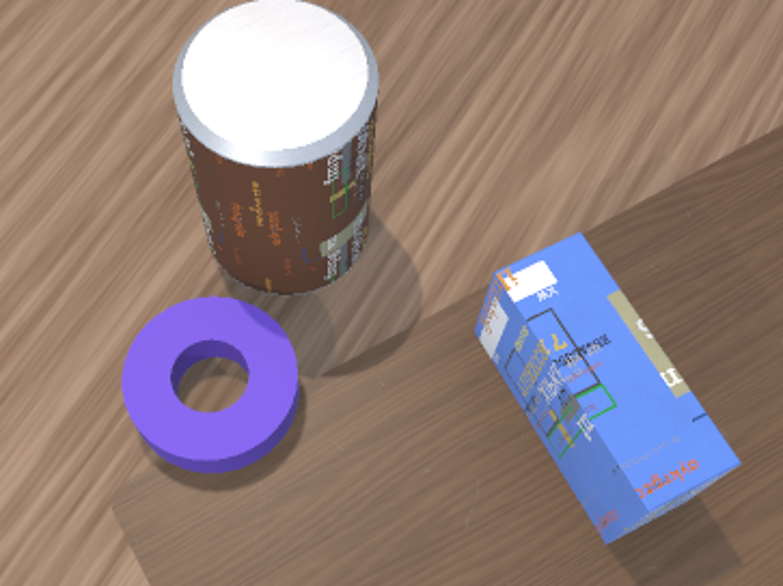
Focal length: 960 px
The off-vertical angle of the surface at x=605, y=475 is 0 degrees.
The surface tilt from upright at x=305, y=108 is 90 degrees.
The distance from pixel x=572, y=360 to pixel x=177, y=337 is 159 mm.
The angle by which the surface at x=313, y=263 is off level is 90 degrees.
